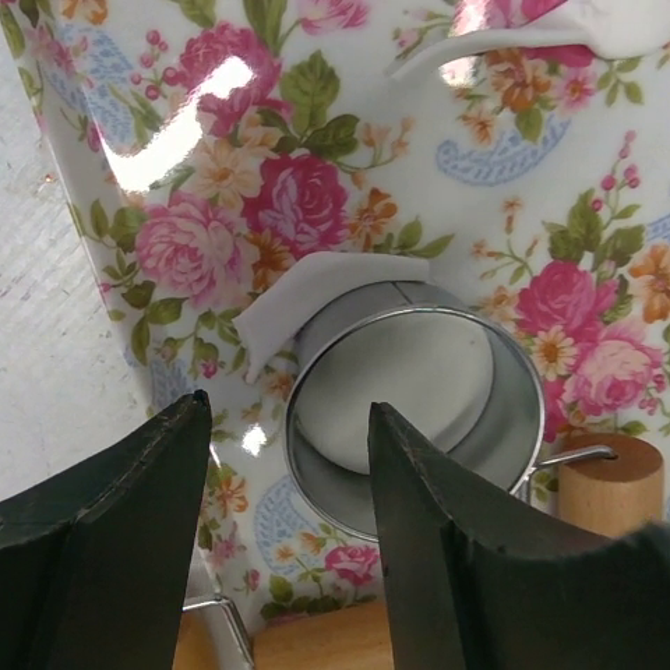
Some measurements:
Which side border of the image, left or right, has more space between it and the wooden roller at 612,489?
left
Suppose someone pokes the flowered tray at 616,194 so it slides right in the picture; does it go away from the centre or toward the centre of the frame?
away from the centre
